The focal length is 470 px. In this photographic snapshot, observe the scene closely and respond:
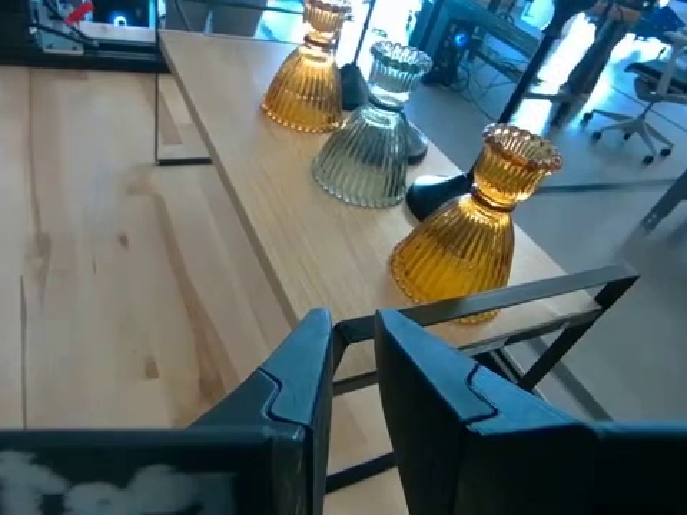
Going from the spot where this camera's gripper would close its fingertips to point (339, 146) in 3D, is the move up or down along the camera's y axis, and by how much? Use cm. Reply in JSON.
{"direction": "up", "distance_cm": 9.1}

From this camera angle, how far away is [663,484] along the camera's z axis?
0.120 ft

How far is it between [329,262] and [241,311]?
16.9 cm

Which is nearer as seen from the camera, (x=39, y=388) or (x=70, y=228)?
(x=39, y=388)

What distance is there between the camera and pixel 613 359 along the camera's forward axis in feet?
5.904

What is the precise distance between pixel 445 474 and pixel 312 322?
0.038 m

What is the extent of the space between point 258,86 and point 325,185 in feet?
0.499

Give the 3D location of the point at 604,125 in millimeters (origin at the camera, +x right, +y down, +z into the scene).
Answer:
(2014, -1024, 3661)

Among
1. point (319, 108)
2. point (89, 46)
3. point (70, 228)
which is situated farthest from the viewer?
point (89, 46)

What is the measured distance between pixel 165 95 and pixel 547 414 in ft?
2.279

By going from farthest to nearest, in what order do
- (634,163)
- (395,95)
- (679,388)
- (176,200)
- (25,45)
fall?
(634,163)
(679,388)
(25,45)
(176,200)
(395,95)

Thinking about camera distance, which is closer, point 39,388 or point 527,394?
point 527,394

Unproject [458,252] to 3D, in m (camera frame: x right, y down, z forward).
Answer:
(0.060, -0.003, 0.246)

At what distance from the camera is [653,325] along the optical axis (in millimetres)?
2027

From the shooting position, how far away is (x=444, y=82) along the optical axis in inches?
138.54

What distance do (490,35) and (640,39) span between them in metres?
0.972

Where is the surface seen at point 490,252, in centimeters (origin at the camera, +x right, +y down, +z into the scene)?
(7.6, -0.3, 24.4)

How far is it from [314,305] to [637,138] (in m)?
4.351

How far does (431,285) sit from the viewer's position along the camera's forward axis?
0.825 feet

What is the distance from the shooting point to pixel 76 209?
0.436m

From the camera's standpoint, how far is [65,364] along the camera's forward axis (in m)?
0.322

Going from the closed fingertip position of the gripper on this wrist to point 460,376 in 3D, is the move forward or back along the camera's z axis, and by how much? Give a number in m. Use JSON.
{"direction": "back", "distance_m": 0.037}

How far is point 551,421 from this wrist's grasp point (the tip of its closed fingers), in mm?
54

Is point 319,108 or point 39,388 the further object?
point 319,108

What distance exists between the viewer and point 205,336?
0.373 m

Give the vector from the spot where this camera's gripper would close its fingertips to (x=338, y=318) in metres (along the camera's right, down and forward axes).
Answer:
(-0.007, 0.013, 0.123)

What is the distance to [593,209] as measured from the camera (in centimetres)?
269.7
